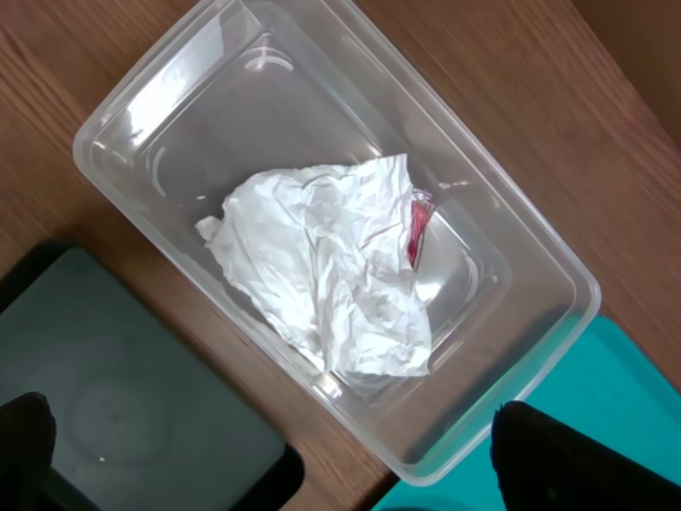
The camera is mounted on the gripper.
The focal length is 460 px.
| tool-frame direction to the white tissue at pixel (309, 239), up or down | down |
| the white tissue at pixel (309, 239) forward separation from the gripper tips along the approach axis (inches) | 10 |
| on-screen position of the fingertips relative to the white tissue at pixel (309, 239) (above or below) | below |
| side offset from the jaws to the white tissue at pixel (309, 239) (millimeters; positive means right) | +26 |
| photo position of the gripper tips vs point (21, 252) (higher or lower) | lower |
